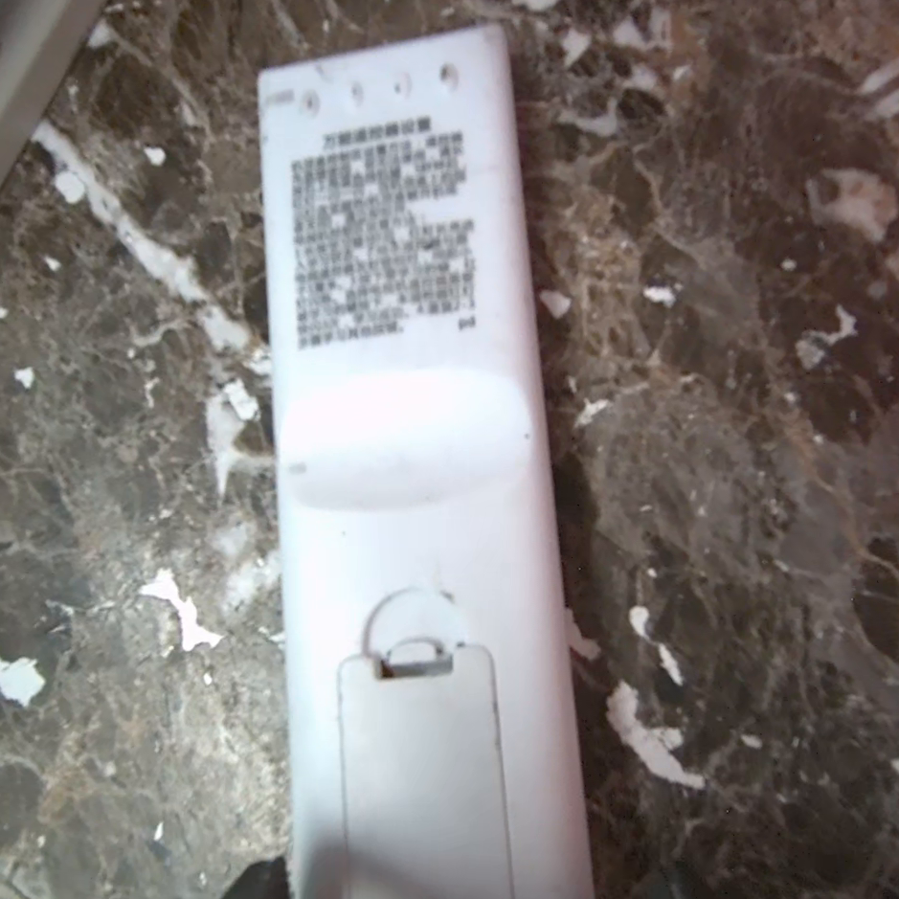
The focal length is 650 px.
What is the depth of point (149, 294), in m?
0.139
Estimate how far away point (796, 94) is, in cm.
12.7
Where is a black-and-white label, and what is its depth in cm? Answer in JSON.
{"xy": [383, 263], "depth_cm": 11.3}
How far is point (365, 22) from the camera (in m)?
0.140
